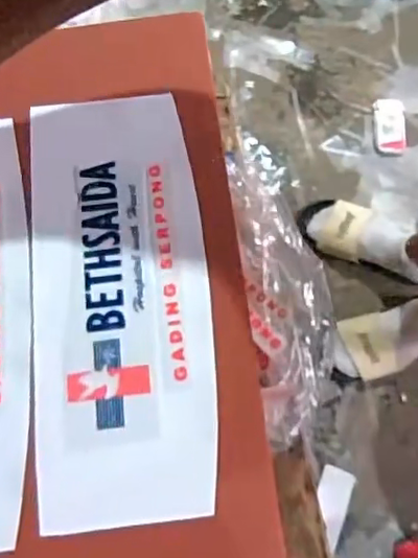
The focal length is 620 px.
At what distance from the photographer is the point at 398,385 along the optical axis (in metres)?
1.183

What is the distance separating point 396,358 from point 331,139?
0.435 meters

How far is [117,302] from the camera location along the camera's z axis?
39.9 cm

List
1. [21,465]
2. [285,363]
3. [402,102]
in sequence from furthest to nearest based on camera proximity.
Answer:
[402,102], [285,363], [21,465]

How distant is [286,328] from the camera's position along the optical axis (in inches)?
18.28

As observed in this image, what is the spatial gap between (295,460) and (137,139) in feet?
0.839

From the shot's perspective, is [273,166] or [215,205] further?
[273,166]

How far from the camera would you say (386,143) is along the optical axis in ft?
4.053

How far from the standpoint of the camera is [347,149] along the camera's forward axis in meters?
1.241

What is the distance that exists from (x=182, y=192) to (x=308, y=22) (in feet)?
3.406

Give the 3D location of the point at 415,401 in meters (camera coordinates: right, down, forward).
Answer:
(0.371, 0.207, 1.191)

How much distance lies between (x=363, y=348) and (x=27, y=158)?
869 mm

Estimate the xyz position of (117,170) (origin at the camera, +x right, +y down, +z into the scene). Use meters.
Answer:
(-0.061, -0.073, 0.408)

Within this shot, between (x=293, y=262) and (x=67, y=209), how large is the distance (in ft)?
0.583

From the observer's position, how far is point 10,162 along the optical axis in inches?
16.18

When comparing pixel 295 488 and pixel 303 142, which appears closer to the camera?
pixel 295 488

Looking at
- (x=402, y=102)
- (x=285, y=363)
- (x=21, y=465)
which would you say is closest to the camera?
(x=21, y=465)

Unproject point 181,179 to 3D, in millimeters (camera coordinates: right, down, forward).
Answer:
(-18, -67, 407)

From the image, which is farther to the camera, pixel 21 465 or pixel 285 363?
pixel 285 363

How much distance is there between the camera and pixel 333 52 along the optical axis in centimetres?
125.5

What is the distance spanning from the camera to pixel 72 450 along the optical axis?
390 millimetres

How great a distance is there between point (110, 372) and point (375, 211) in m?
0.895

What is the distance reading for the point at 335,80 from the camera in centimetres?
124.7
